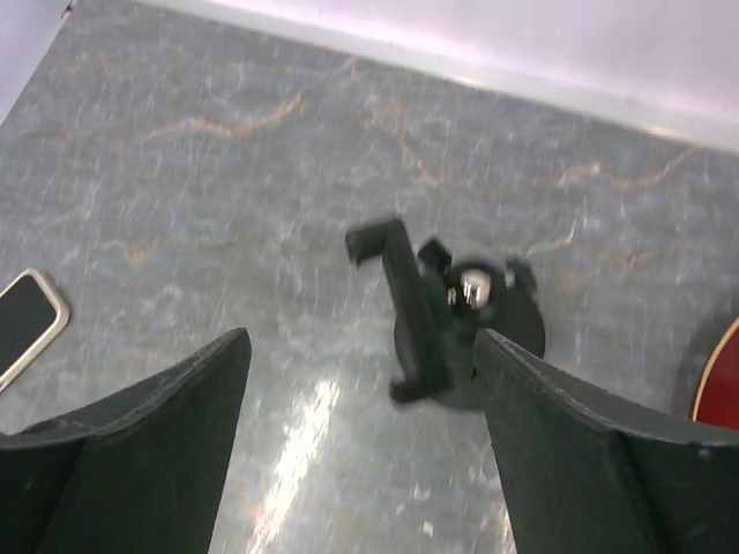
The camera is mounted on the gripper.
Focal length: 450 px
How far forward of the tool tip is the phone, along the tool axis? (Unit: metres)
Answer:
0.173
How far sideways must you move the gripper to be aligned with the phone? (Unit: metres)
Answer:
left: 0.314
